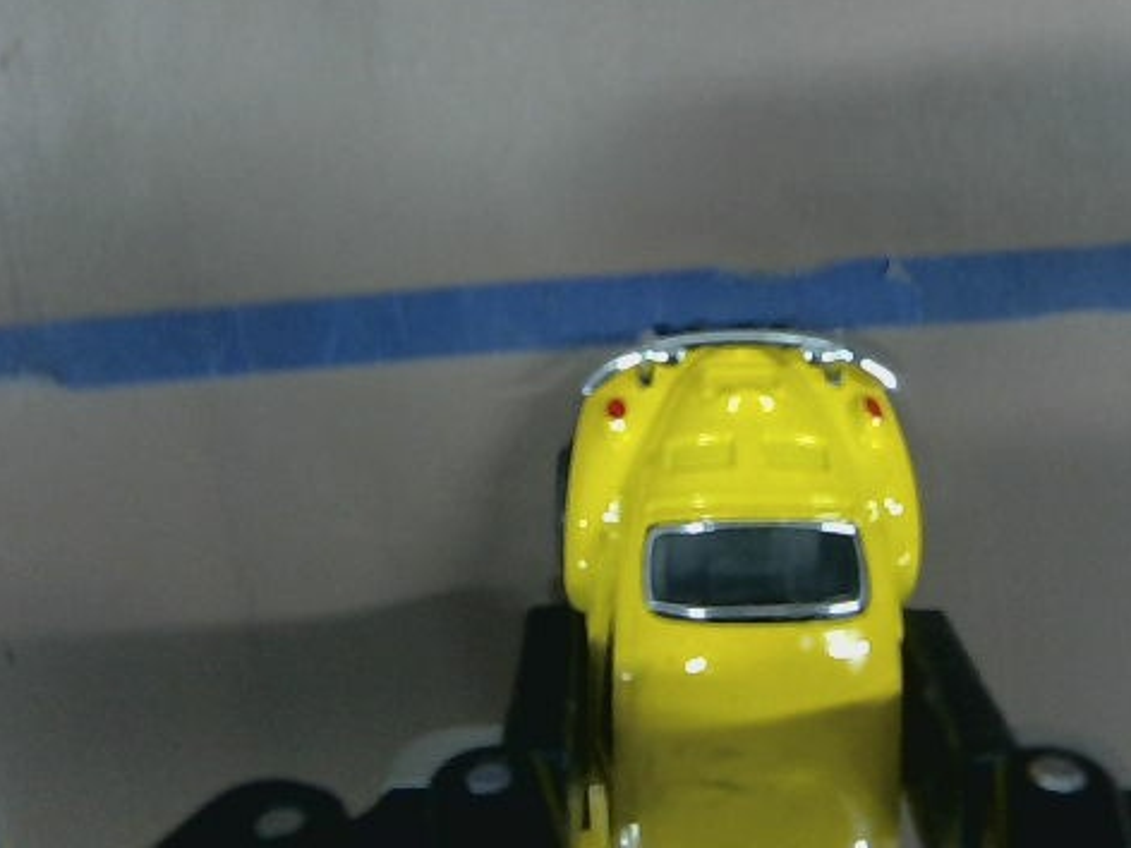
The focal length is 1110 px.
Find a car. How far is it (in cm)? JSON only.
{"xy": [741, 501], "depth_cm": 13.1}
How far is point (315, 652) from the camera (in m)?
0.166
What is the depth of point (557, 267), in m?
0.155
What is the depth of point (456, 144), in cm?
15.1
